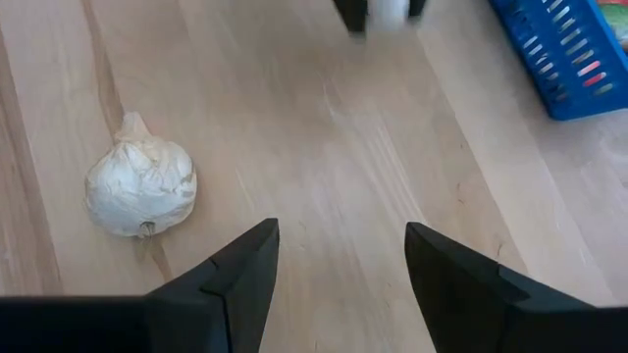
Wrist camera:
Q: How far must you still advance to be level with the blue basket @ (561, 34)? Answer in cm. No need to be exact. Don't use digits.
A: Eleven centimetres
Q: To line the hand up with the whitish garlic bulb @ (140, 181), how far left or right, and how far up or down? Answer in cm. No need to be exact. Don't use digits.
A: Left: eight centimetres, then up: one centimetre
Q: Measured only along the gripper's pointing direction, how far away from the fingertips is the whitish garlic bulb @ (140, 181)? Answer in cm. No need to be exact. Don't use digits.
A: Two centimetres
Q: With depth held fixed, what translation aligns the gripper with the blue basket? Answer in cm. No need to be exact. Don't use digits.
A: Right: thirteen centimetres, then up: seven centimetres
